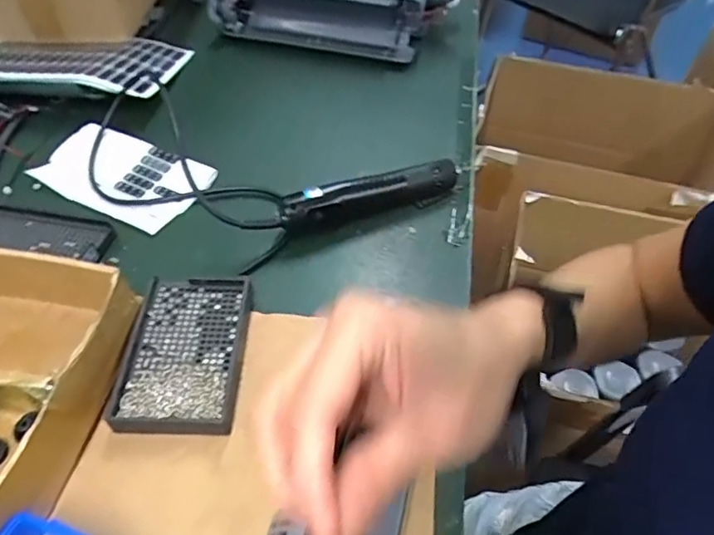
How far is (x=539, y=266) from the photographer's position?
3.126 ft

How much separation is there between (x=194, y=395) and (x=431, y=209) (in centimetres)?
31.1

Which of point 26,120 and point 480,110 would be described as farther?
point 480,110

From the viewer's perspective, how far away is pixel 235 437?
0.389 meters

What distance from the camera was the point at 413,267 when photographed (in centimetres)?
50.8

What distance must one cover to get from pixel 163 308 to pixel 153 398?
84 millimetres

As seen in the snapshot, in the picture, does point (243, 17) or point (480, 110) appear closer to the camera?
point (243, 17)

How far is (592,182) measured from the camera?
3.235ft

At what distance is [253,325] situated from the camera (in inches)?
17.74

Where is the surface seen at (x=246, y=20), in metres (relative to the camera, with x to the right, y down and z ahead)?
(-0.173, -0.389, 0.816)

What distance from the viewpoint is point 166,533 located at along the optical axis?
1.139ft

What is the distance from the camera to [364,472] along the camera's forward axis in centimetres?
18.9

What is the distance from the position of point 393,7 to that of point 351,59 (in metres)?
0.095

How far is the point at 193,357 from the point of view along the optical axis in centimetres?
41.9

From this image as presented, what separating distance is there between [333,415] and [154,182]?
0.479 m

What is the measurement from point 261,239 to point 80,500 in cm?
27.9

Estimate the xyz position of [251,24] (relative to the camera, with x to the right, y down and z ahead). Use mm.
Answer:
(-167, -386, 822)

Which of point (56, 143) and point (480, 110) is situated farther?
point (480, 110)

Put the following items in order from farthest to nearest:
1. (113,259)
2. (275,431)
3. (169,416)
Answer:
(113,259), (169,416), (275,431)

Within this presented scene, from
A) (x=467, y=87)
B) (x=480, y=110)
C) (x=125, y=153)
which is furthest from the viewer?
(x=480, y=110)

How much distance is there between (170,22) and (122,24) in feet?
0.256

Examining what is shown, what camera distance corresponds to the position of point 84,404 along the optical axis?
1.251ft

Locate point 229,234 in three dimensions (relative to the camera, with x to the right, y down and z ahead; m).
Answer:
(-0.135, -0.035, 0.550)
